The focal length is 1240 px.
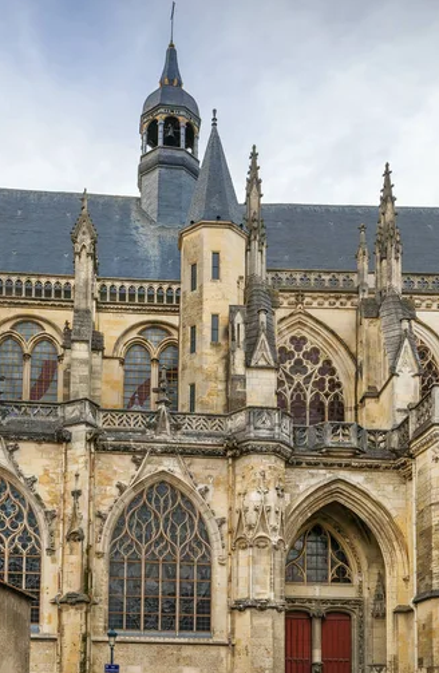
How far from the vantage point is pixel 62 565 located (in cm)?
2820

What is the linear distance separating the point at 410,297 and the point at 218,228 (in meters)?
7.06

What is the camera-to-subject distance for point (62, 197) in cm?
4232

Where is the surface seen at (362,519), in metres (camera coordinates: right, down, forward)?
(3.49, 4.49, 30.26)

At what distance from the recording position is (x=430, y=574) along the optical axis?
2763 cm

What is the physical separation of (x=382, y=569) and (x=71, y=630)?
8058 mm

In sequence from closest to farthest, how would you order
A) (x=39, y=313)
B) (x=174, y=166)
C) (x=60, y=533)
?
(x=60, y=533) < (x=39, y=313) < (x=174, y=166)

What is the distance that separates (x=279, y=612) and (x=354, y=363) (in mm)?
10579

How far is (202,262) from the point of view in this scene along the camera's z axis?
3377 cm

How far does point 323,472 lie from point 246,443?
231 cm

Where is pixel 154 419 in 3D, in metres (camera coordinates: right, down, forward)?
(-1.56, 1.99, 29.78)

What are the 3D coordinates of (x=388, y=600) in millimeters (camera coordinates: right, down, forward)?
(4091, 6372, 29845)

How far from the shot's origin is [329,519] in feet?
103

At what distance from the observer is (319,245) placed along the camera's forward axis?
134ft

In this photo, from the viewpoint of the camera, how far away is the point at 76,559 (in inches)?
1101

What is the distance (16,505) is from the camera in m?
28.9

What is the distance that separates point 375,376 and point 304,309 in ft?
11.8

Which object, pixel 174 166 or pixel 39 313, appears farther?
pixel 174 166

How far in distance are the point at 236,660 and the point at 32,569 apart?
16.7ft

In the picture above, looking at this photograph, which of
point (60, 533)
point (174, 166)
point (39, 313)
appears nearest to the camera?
point (60, 533)

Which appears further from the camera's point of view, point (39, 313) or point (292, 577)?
point (39, 313)

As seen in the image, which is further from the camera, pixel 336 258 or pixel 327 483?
pixel 336 258

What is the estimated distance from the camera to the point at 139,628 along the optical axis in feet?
93.9
